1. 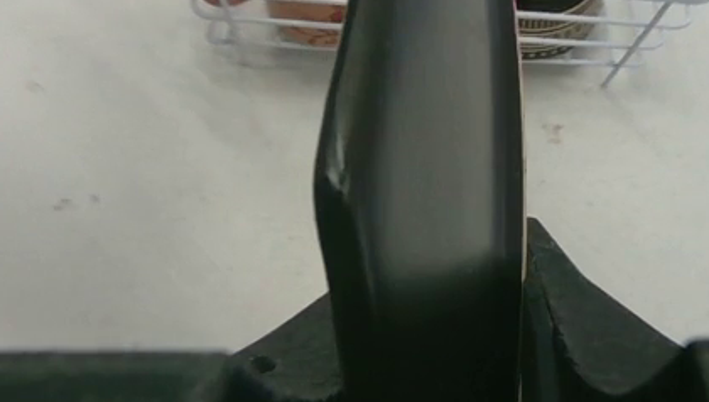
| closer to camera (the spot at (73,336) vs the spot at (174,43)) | spot at (73,336) |
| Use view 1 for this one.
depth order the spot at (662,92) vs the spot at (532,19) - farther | spot at (662,92) |
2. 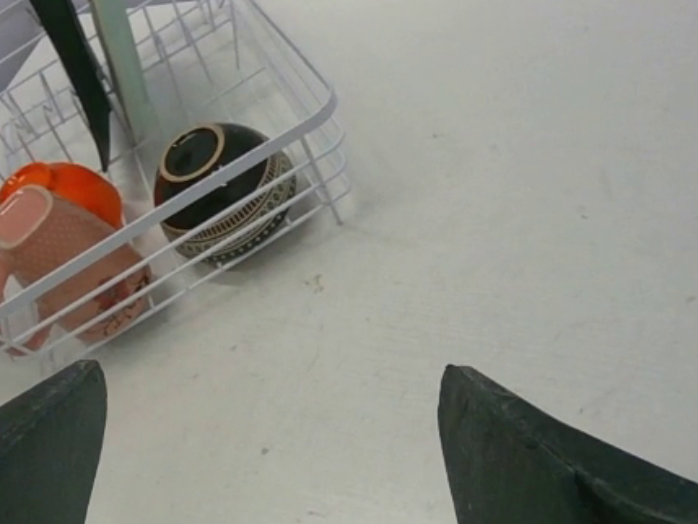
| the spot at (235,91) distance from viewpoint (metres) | 0.676 |
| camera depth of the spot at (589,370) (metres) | 0.411 |
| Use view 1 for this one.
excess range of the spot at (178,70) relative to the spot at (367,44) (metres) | 0.403 |
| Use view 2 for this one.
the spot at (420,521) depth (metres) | 0.389 |
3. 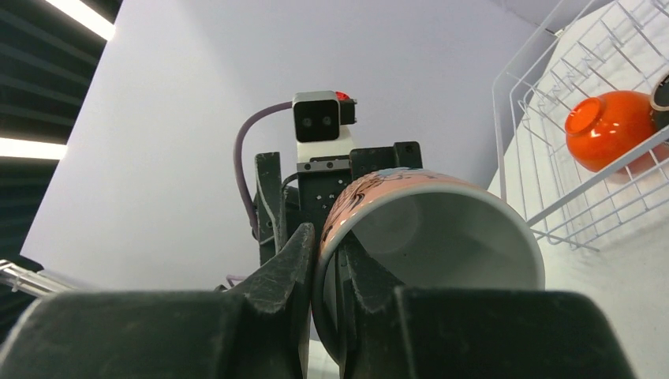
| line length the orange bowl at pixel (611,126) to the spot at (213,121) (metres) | 0.727 |
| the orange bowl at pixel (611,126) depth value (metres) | 0.409 |
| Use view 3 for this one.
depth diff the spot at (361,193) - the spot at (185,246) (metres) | -0.679 |
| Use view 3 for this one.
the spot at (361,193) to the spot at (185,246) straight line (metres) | 0.780 |
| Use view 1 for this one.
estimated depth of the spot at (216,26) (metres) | 0.490 |
